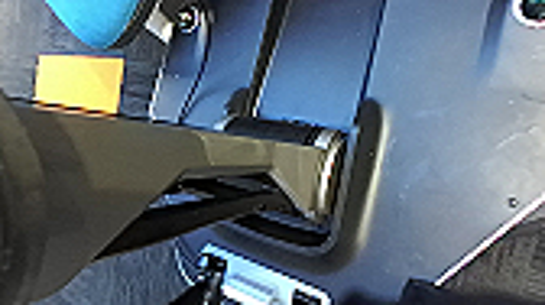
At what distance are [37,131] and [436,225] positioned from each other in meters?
0.399

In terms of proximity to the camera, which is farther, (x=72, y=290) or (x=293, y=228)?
(x=72, y=290)

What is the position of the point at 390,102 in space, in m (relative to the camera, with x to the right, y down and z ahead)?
(0.173, -0.073, 0.389)

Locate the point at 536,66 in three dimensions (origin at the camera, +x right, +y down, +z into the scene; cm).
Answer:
(31.2, -10.2, 32.2)

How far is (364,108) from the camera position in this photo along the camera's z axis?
0.397 m

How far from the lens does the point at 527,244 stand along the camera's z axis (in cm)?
53.7

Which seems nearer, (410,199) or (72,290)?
(410,199)

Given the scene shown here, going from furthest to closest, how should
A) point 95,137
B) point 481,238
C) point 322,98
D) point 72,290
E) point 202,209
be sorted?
point 72,290 → point 322,98 → point 481,238 → point 202,209 → point 95,137

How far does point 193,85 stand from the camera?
55.5 centimetres

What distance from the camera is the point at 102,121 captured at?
4.84 inches

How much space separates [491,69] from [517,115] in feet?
0.203

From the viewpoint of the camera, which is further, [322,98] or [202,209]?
[322,98]

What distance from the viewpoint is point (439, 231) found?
0.350 meters

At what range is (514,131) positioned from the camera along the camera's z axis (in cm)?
32.7

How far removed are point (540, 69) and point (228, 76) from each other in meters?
0.431

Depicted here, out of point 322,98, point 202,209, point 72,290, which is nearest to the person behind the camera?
point 202,209

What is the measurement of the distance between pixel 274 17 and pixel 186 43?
0.188m

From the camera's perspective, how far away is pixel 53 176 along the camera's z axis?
0.348 feet

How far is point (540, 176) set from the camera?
1.027 feet

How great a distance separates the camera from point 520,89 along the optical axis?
32.8 cm

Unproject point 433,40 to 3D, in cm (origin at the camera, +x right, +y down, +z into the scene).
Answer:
(22.3, -15.2, 37.4)

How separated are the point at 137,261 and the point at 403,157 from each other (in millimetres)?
1008

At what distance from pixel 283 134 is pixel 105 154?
0.862 ft
